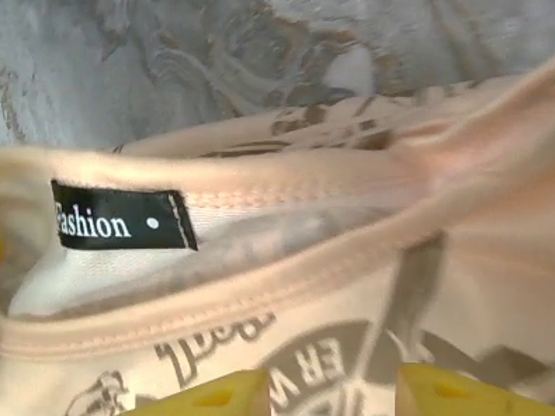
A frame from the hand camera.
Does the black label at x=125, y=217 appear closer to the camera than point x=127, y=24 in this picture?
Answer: Yes.
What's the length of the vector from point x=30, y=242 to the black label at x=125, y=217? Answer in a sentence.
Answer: In the real scene, point x=30, y=242 and the black label at x=125, y=217 are separated by 45 millimeters, point to point.
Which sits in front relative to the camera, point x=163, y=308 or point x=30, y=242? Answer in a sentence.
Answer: In the comparison between point x=163, y=308 and point x=30, y=242, the closer to the camera is point x=163, y=308.
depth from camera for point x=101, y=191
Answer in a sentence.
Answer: Seen from the camera, point x=101, y=191 lies at a depth of 144 millimeters.
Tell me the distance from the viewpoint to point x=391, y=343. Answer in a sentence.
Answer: The distance between the lens and point x=391, y=343 is 129 millimeters.
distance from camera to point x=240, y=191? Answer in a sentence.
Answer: The depth of point x=240, y=191 is 137 millimeters.
